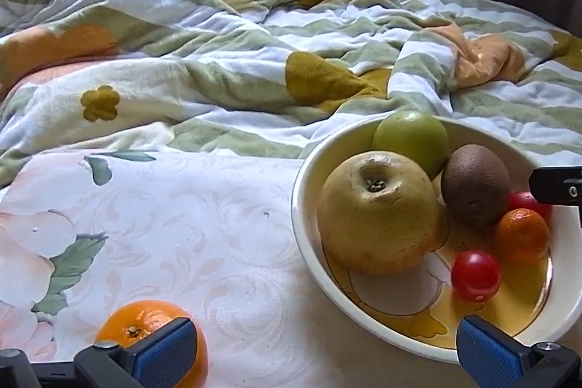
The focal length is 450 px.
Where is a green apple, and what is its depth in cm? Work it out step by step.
Pixel: (417, 136)
Edge pixels: (381, 122), (448, 154)
Span in pixels = √((448 - 381)² + (154 - 122)²) = 74 px
Real span ≈ 5.0 cm
Depth = focal length · real span / span in pixels = 450 · 5.0 / 74 = 30.4 cm
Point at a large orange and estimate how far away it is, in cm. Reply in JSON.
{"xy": [131, 322], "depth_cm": 18.9}
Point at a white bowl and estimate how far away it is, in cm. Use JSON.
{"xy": [567, 298], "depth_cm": 24.2}
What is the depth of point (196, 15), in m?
0.78
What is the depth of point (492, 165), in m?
0.28
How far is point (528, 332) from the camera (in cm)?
23.5
